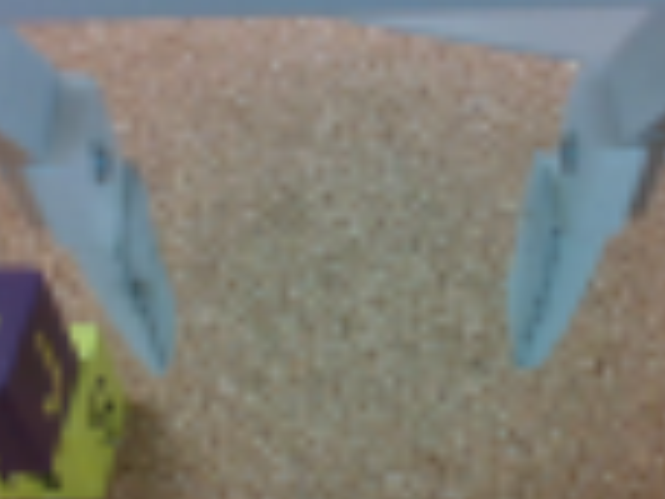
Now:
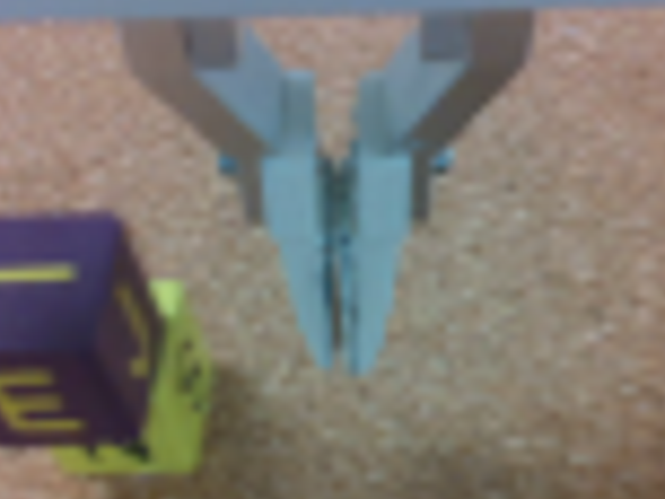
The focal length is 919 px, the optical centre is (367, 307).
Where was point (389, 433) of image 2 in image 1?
[283, 469]
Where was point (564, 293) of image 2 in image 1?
[453, 345]
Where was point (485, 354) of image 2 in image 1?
[377, 399]
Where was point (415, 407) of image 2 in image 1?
[309, 445]
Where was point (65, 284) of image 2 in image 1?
out of view
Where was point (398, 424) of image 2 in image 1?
[292, 461]
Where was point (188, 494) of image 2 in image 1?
out of view
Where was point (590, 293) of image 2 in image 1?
[476, 347]
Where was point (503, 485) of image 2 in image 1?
out of view
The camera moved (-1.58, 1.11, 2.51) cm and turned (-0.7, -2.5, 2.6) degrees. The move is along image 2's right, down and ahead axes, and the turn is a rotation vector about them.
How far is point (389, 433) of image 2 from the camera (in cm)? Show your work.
Same point in image 1: (283, 469)
Lens distortion: small
With the camera's turn undone = (283, 469) rotated by (0.7, 2.5, -2.6) degrees = (331, 460)
Shift in x = 331 - 389 = -58 px
Pixels from centre = 331 - 367 = -36 px
Depth = (focal length × move right - pixels from centre × move ahead) / shift = (919 × (-1.58) - (-36) × 2.51) / (-58) = (-1452.02 - (-90.36)) / (-58) = -1361.66 / (-58) = 23.5 cm
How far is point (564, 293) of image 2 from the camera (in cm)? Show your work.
Same point in image 1: (453, 345)
Lens distortion: small
With the camera's turn undone = (453, 345) rotated by (0.7, 2.5, -2.6) degrees = (495, 329)
Shift in x = 495 - 564 = -69 px
Pixels from centre = 495 - 367 = 128 px
Depth = (focal length × move right - pixels from centre × move ahead) / shift = (919 × (-1.58) - 128 × 2.51) / (-69) = (-1452.02 - 321.28) / (-69) = -1773.3 / (-69) = 25.7 cm
